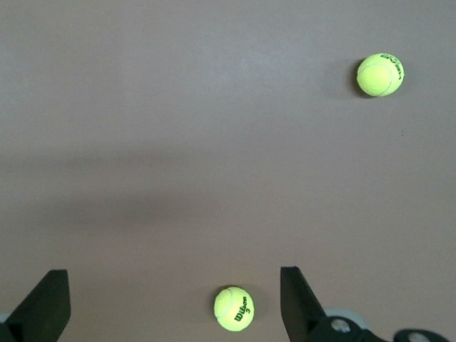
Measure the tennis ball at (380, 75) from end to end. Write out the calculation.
Physical size ≈ 6.5 cm
Opposite edges: (380, 53), (380, 96)
Size in the image = 96 - 53 = 43 px
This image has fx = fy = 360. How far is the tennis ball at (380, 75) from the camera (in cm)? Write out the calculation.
Depth = focal length * physical size / size in the image = 360 * 6.5 / 43 = 54.4 cm
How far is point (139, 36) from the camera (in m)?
0.58
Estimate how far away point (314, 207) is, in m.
0.62
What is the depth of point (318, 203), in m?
0.62
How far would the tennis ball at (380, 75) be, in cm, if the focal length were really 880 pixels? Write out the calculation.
Depth = focal length * physical size / size in the image = 880 * 6.5 / 43 = 133.0 cm
